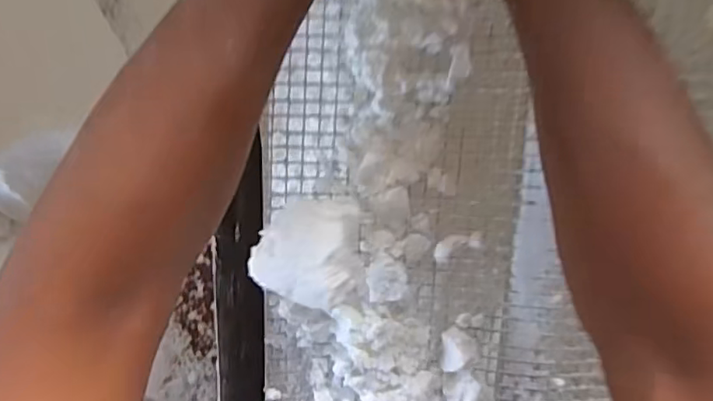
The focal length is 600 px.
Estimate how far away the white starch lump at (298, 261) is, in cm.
37.1
